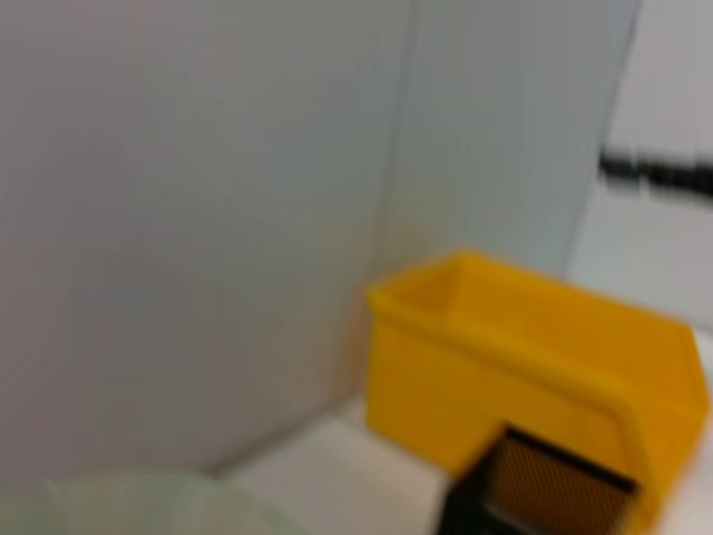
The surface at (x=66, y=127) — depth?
32.4 cm
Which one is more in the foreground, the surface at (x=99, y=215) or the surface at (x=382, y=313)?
the surface at (x=99, y=215)
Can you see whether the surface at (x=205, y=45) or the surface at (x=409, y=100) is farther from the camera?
the surface at (x=409, y=100)
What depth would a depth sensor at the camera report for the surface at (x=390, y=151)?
53.0 cm
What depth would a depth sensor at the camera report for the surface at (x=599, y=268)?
93.4 cm
